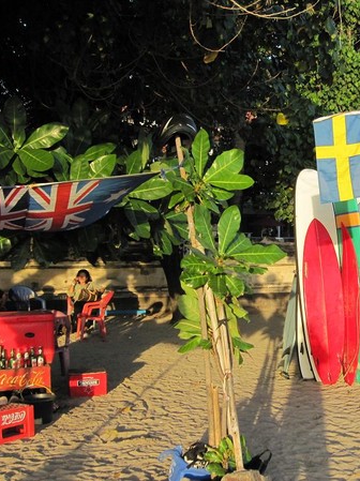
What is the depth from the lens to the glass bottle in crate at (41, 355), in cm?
762.3
